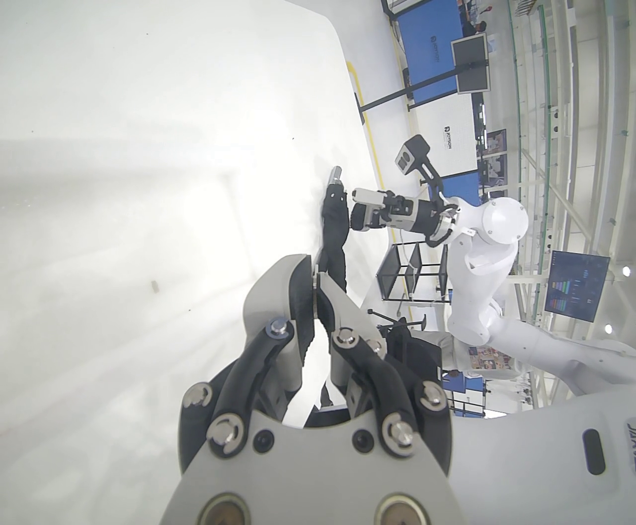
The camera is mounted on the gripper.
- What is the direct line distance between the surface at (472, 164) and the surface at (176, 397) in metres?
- 4.773 meters
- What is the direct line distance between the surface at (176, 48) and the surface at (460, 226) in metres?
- 0.429 meters
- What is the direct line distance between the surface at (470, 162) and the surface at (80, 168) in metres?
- 4.771 meters
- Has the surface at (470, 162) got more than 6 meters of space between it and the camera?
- no
